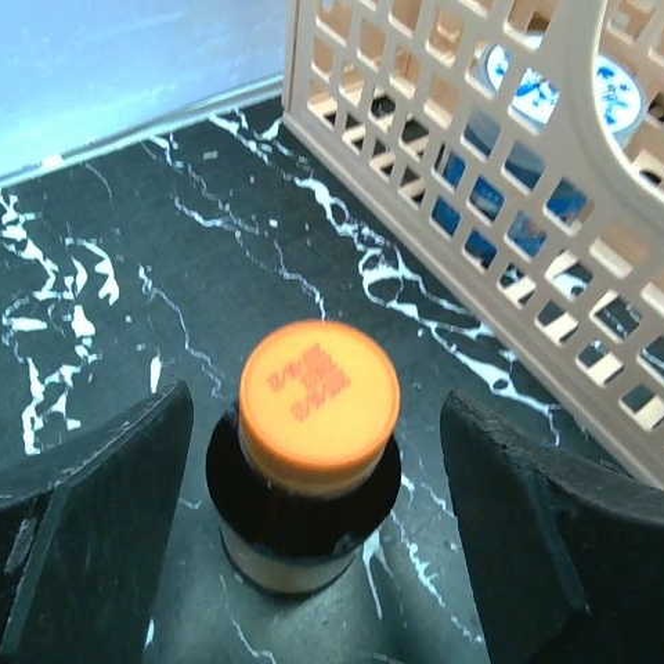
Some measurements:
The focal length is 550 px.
Could you estimate how far the orange cap is from the fingertips of the gripper? 56mm.
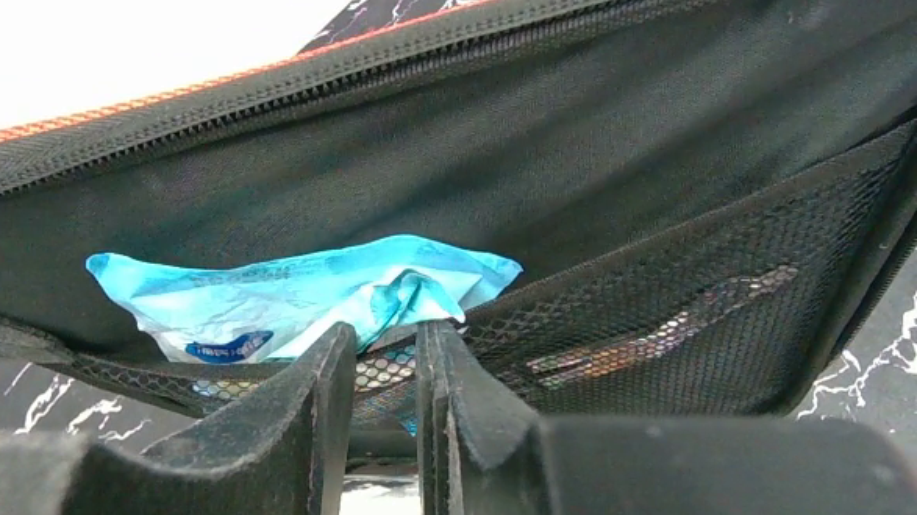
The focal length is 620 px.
Could you estimate how far the blue packet is from the fingertips of the gripper? 31mm.
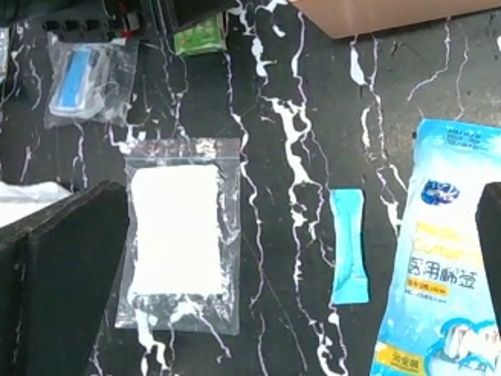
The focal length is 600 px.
Could you estimate how far the light blue soft pack at <440, 359> is from the fingertips of the gripper? 258mm.
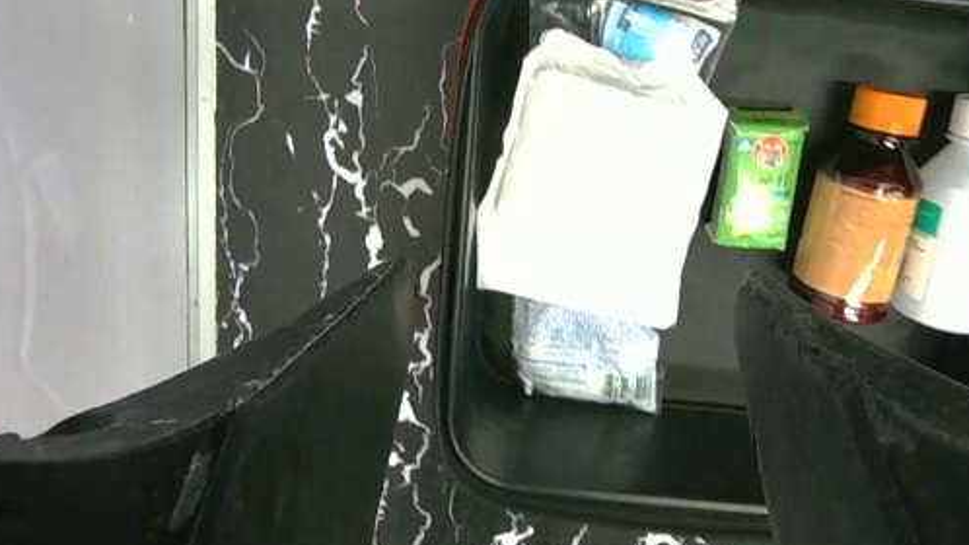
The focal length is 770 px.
Could you estimate how far the orange cap is from the fingertips of the gripper? 214mm.
